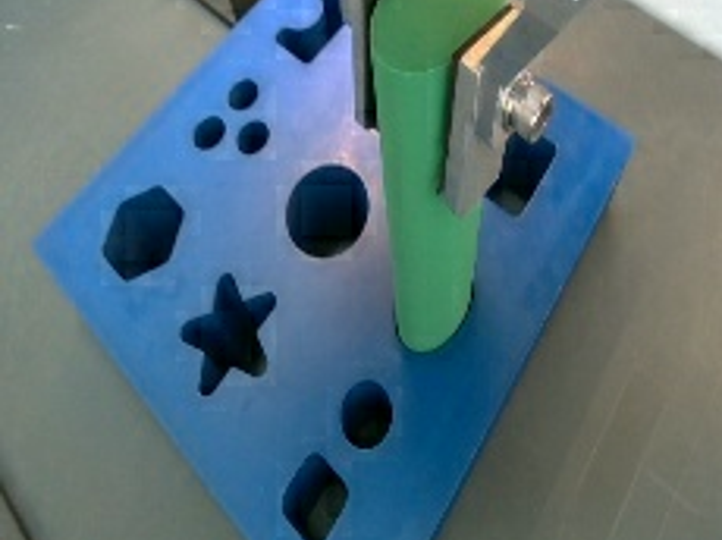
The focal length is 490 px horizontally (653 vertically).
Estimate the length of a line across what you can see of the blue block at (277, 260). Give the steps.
Actual span ≈ 23.0 cm
Edges: (115, 159), (504, 402)
Span in the image = sqrt((504 - 115)^2 + (402 - 159)^2) = 459 px
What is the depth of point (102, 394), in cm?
27.5
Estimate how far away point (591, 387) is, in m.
0.26
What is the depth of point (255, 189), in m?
0.26
